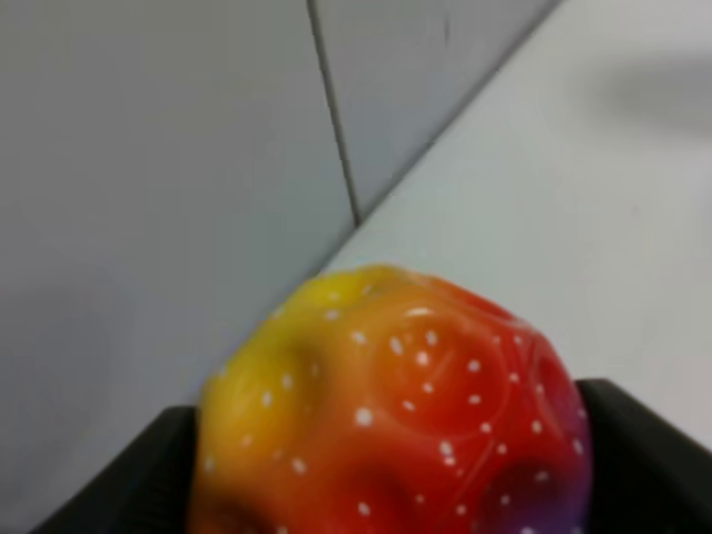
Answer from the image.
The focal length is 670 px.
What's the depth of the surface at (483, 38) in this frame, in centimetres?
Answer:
48.2 centimetres
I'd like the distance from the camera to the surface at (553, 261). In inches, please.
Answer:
15.3 inches
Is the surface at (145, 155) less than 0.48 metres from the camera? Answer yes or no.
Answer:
Yes
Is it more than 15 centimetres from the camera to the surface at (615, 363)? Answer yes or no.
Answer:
Yes
